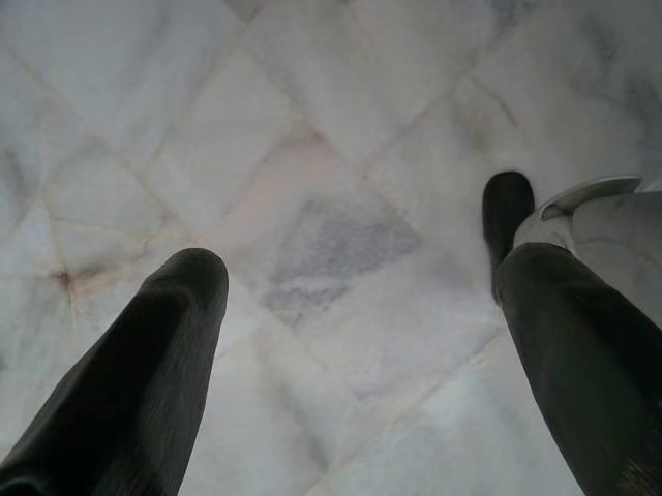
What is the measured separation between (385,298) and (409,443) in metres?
0.22

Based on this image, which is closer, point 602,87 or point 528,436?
point 602,87

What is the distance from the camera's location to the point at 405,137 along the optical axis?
0.58 m

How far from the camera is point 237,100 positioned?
602mm

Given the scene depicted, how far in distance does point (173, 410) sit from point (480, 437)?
2.111 feet

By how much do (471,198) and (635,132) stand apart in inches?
8.71

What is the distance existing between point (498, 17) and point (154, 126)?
19.73 inches

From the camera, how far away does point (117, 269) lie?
65.7 cm

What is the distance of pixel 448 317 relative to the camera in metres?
0.60

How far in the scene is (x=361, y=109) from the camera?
581 millimetres

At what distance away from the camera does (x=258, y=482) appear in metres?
0.66

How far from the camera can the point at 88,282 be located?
667 mm

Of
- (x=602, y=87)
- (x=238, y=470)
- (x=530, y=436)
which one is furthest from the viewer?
(x=238, y=470)

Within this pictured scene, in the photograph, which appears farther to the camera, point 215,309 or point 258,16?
point 258,16

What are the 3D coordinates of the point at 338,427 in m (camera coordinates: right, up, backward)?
(0.005, -0.272, -0.636)

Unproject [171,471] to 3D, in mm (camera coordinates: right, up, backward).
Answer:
(-27, -37, -70)

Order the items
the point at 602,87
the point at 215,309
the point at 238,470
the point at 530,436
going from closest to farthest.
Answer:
the point at 215,309
the point at 602,87
the point at 530,436
the point at 238,470

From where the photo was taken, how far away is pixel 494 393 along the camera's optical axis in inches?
23.65

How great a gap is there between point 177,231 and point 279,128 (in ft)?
0.72

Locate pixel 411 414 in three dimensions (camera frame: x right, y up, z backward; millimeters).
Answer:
(112, -247, -620)

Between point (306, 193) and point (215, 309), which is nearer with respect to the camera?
point (215, 309)

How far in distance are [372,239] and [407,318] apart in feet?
0.41

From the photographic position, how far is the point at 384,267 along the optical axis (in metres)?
0.60
